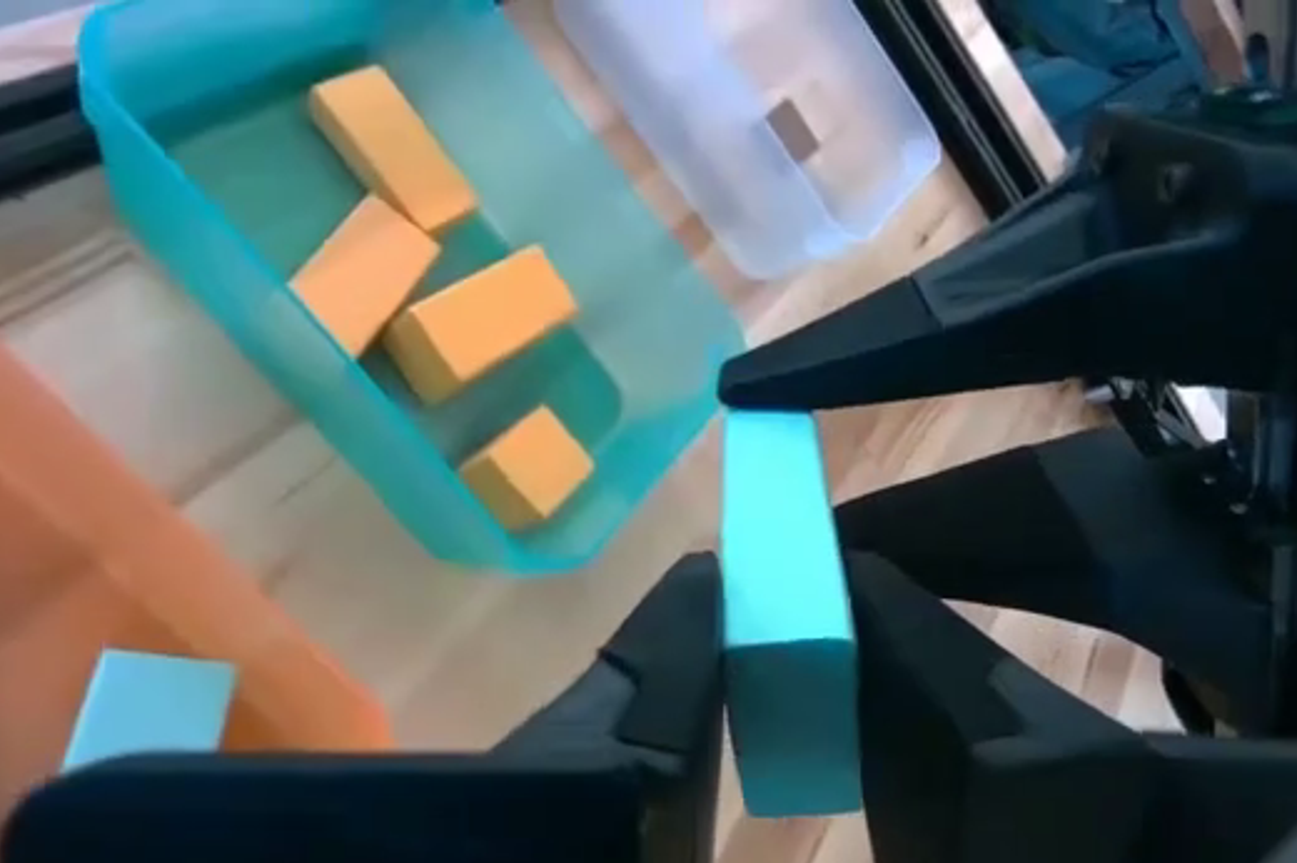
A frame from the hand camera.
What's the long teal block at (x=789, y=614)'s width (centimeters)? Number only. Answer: 1.3
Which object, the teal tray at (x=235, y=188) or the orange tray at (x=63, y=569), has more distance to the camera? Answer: teal tray
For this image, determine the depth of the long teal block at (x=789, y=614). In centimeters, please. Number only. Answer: 8.7
